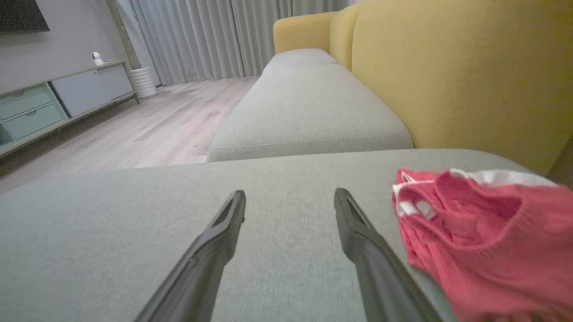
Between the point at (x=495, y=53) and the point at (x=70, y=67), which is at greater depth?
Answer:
the point at (x=70, y=67)
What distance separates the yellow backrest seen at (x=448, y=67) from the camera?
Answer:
approx. 0.440 metres
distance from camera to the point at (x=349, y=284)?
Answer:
approx. 0.195 metres
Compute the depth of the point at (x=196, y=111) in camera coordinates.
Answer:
approx. 2.094 metres
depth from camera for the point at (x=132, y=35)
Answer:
approx. 2.970 metres
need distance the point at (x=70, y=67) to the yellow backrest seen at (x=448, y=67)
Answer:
approx. 3.156 metres
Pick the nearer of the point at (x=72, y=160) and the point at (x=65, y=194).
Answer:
the point at (x=65, y=194)
